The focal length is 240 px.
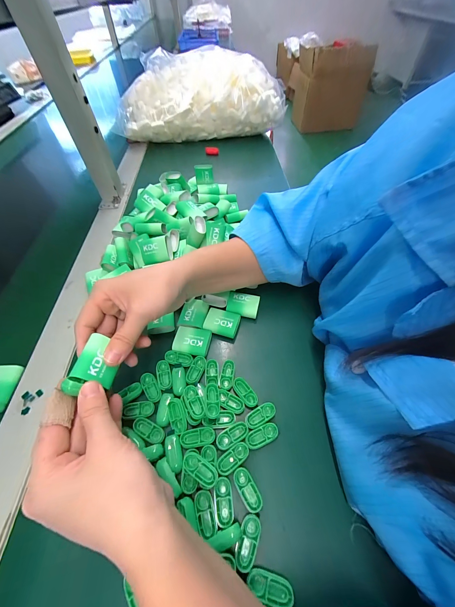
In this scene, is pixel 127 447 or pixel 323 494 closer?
pixel 127 447

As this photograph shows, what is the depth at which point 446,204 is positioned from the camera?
0.528 ft

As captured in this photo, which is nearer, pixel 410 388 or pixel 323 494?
pixel 410 388

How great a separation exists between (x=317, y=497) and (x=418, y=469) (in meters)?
0.10

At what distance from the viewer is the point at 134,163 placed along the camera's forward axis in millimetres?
634

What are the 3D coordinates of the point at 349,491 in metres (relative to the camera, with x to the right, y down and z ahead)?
(0.100, 0.154, 0.196)

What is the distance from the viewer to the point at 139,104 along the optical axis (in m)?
0.60

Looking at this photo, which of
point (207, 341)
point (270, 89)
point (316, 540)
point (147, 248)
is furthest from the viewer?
point (270, 89)

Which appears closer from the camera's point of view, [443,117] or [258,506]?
[443,117]

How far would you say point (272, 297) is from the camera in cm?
33.6

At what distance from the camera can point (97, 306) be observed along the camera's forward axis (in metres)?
0.22

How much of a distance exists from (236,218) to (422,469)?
1.297 feet

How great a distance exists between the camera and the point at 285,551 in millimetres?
200

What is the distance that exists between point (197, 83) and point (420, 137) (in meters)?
0.62

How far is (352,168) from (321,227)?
6.0 cm

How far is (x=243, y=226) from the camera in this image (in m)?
0.30

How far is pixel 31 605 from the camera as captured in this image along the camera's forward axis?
0.24m

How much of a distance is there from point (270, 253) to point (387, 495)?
0.24 meters

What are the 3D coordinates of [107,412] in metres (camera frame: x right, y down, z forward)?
(-0.090, 0.081, 0.178)

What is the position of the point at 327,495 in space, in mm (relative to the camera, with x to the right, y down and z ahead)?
(92, 176, 219)

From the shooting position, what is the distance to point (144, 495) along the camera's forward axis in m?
0.14

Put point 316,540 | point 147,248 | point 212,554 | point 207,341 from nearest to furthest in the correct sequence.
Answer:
point 212,554 < point 316,540 < point 207,341 < point 147,248
